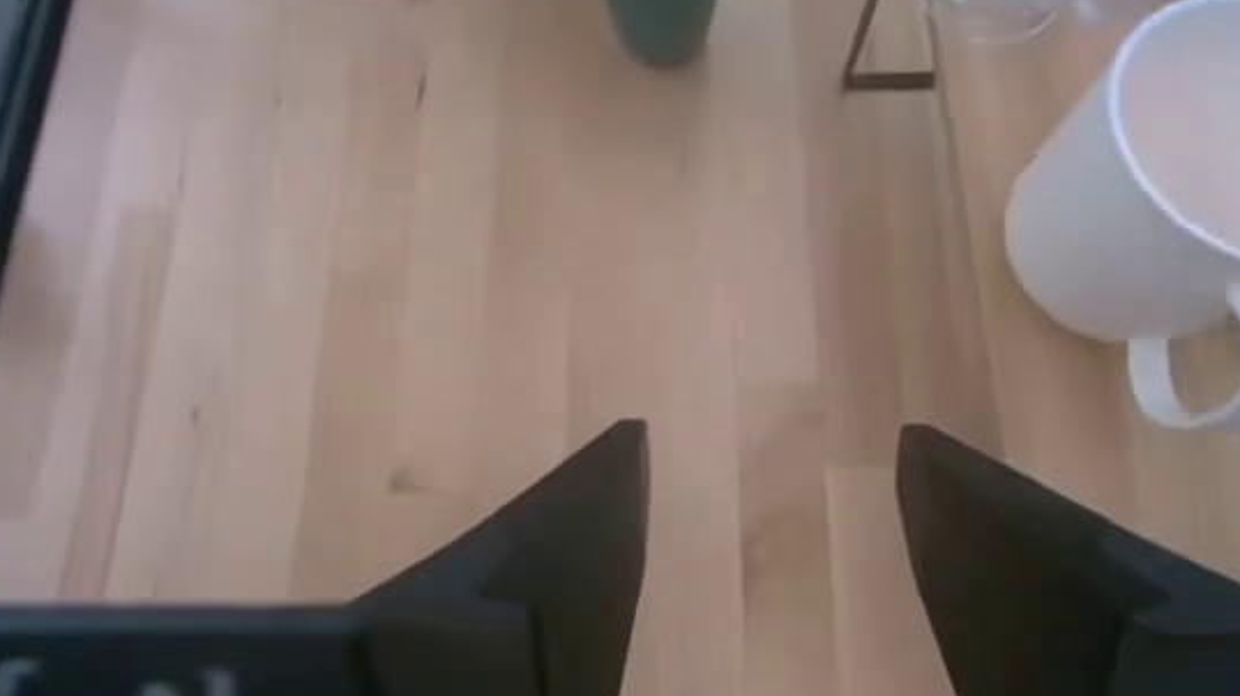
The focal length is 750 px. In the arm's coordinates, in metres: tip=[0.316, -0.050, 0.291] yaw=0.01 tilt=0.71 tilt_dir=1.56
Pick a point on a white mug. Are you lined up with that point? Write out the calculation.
White mug: pixel (1220, 153)
Going straight down, the gripper lands at: (722, 582)
Error right in the image ≈ 0.147 m
Error up in the image ≈ 0.115 m
Image right, in the arm's axes = (cos(yaw), sin(yaw)) = (cos(0.01), sin(0.01)) = (1.000, 0.010)
Image up, in the arm's axes = (-sin(yaw), cos(yaw)) = (-0.010, 1.000)
Move = error right * image right + error up * image up = 0.147 * (1.000, 0.010) + 0.115 * (-0.010, 1.000) = (0.146, 0.116) m
Target = tip + move = (0.316, -0.050) + (0.146, 0.116) = (0.462, 0.066) m
Length of the move = sqrt(0.146^2 + 0.116^2) = 0.186 m
Lined up (within 0.02 m)? 0.186 >= 0.02, so no
